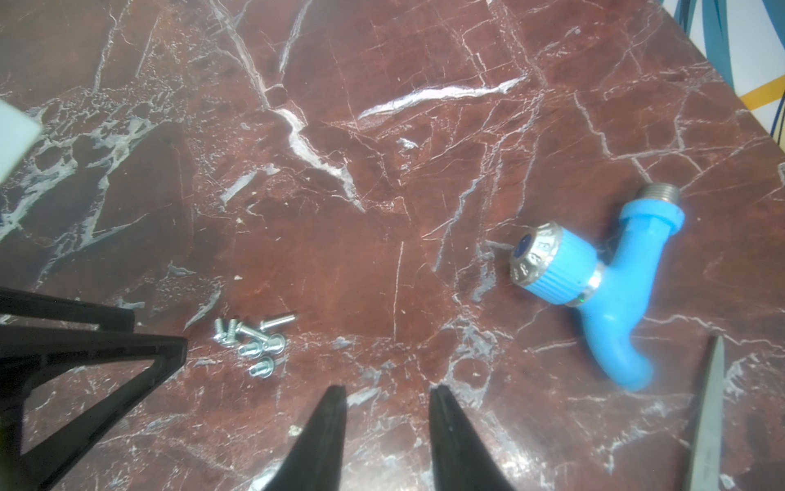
Which way to the scissor blade at (704, 462) from the tool tip, left or right? right
Left or right: which way must the jaws travel to line up with the blue tap fitting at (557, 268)? right
Could you estimate how far the scissor blade at (704, 462) is from the camera in cm? Leave out the unit. 14.4
What's the along-axis gap between the gripper tips and the blue tap fitting in cm? Leave out the unit. 6.0
you need to point at the scissor blade at (704, 462) - up or down in your camera picture? down
